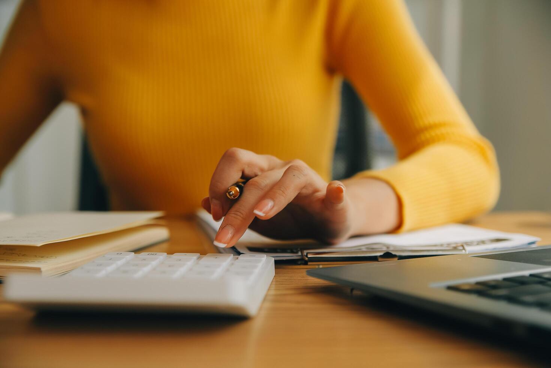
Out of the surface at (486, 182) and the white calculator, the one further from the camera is the surface at (486, 182).
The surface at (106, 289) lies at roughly 33.2 cm from the camera.
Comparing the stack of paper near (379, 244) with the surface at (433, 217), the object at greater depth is the surface at (433, 217).
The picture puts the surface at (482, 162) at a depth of 75.0 cm.
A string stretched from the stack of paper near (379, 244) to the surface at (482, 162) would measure 31.6 cm.
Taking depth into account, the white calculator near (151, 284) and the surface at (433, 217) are 40.2 cm apart.
